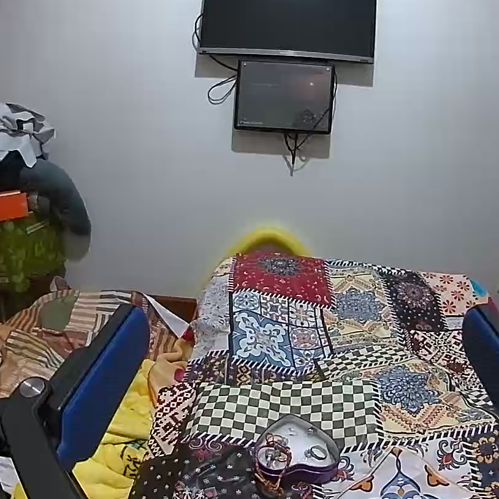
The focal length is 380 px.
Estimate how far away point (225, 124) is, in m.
1.550
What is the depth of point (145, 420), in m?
0.478
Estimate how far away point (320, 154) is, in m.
1.601
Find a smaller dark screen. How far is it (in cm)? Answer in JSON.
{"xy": [284, 97], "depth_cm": 147.3}
